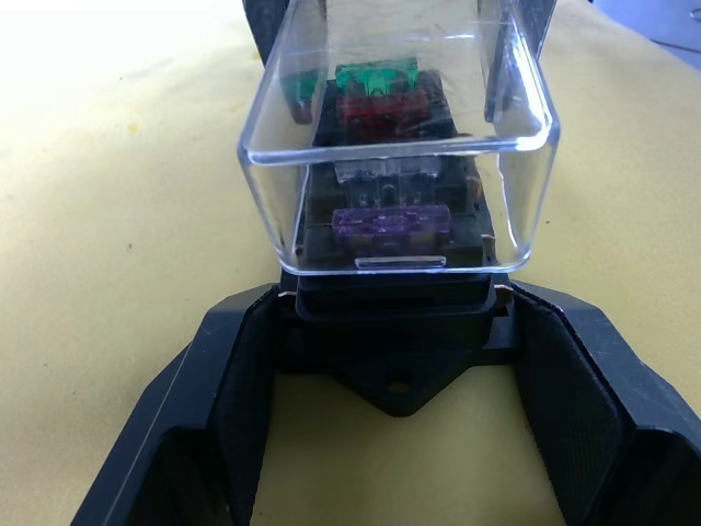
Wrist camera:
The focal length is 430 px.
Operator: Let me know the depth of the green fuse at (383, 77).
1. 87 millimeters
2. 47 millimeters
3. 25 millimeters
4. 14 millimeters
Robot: 1
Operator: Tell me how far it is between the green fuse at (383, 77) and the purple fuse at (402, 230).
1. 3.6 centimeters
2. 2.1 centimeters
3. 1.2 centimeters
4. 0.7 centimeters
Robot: 1
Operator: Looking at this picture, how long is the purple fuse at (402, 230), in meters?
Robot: 0.019 meters
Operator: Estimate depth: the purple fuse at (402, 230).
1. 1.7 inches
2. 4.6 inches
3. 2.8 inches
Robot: 3
